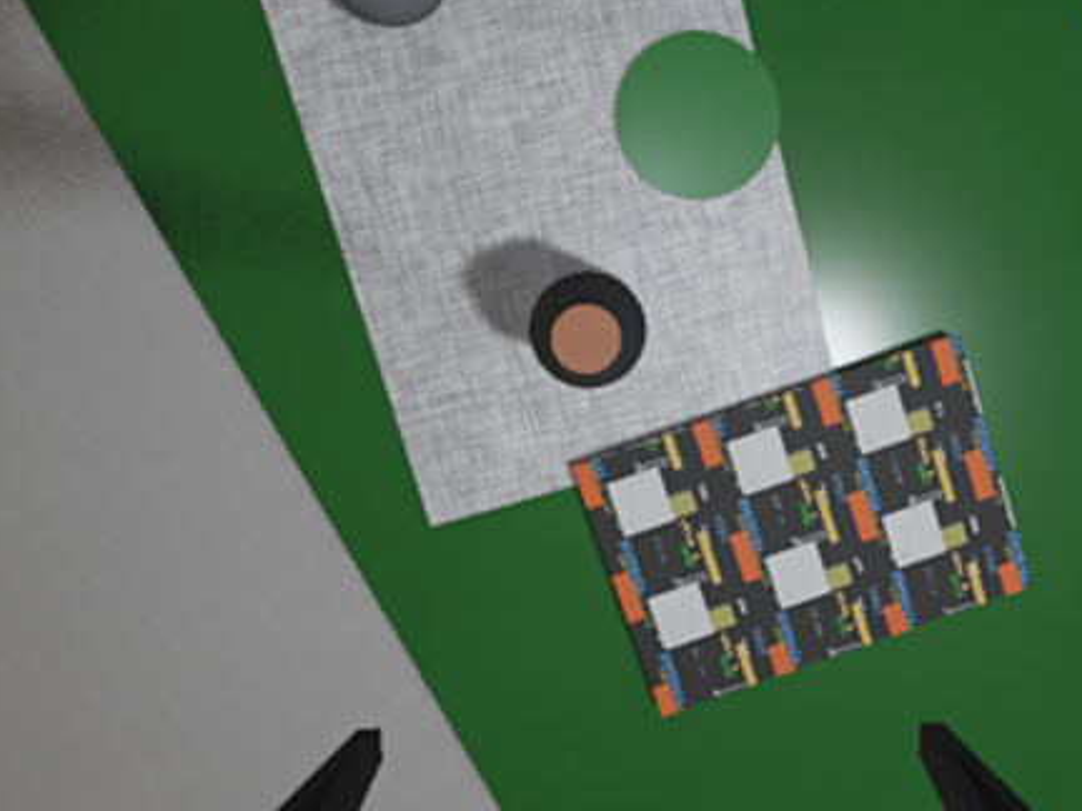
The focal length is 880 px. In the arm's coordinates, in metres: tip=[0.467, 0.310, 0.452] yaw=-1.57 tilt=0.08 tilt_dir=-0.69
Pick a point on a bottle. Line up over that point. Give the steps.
Bottle: at (587, 329)
Where the gripper would land: (616, 373)
Gap right in the picture ≈ -0.014 m
Gap up in the picture ≈ 0.039 m
Picture right, in the arm's axes = (cos(yaw), sin(yaw)) = (cos(-1.57), sin(-1.57)) = (0.001, -1.000)
Picture up, in the arm's axes = (-sin(yaw), cos(yaw)) = (1.000, 0.001)
Move = gap right × picture right + gap up × picture up = -0.014 × (0.001, -1.000) + 0.039 × (1.000, 0.001) = (0.039, 0.014) m
Goal = tip + move = (0.467, 0.310) + (0.039, 0.014) = (0.506, 0.324) m
Distance to move = √(0.039² + 0.014²) = 0.041 m
Lined up to begin with (within 0.02 m)? 0.041 ≥ 0.02, so no
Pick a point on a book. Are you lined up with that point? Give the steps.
Book: at (805, 521)
Where the gripper would land: (616, 373)
Gap right in the picture ≈ 0.115 m
Gap up in the picture ≈ -0.092 m
Picture right, in the arm's axes = (cos(yaw), sin(yaw)) = (cos(-1.57), sin(-1.57)) = (0.001, -1.000)
Picture up, in the arm's axes = (-sin(yaw), cos(yaw)) = (1.000, 0.001)
Move = gap right × picture right + gap up × picture up = 0.115 × (0.001, -1.000) + (-0.092) × (1.000, 0.001) = (-0.092, -0.115) m
Goal = tip + move = (0.467, 0.310) + (-0.092, -0.115) = (0.375, 0.195) m
Distance to move = √((-0.092)² + (-0.115)²) = 0.147 m
Lined up (within 0.02 m)? 0.147 ≥ 0.02, so no
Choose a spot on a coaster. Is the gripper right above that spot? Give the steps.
Coaster: at (697, 116)
Where the gripper would land: (616, 373)
Gap right in the picture ≈ 0.049 m
Gap up in the picture ≈ 0.153 m
Picture right, in the arm's axes = (cos(yaw), sin(yaw)) = (cos(-1.57), sin(-1.57)) = (0.001, -1.000)
Picture up, in the arm's axes = (-sin(yaw), cos(yaw)) = (1.000, 0.001)
Move = gap right × picture right + gap up × picture up = 0.049 × (0.001, -1.000) + 0.153 × (1.000, 0.001) = (0.153, -0.049) m
Goal = tip + move = (0.467, 0.310) + (0.153, -0.049) = (0.620, 0.261) m
Distance to move = √(0.153² + (-0.049)²) = 0.161 m
Lined up (within 0.02 m)? 0.161 ≥ 0.02, so no
